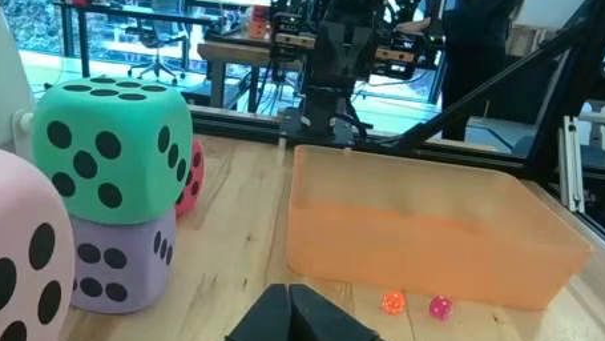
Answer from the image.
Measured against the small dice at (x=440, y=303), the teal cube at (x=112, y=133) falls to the left in the image.
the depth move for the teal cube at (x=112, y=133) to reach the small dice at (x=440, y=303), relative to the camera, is farther
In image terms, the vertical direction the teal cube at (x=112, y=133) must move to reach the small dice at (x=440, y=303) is down.
